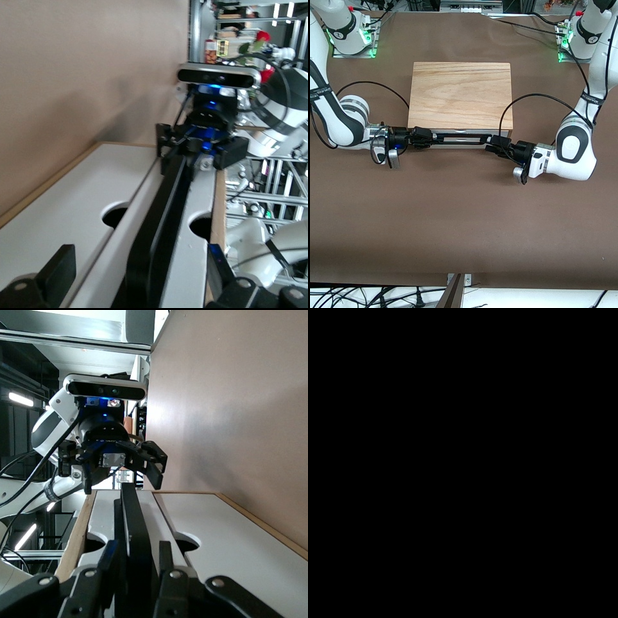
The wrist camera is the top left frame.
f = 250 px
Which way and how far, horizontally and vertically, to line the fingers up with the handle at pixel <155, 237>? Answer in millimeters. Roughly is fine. 9 mm to the right / 12 mm up
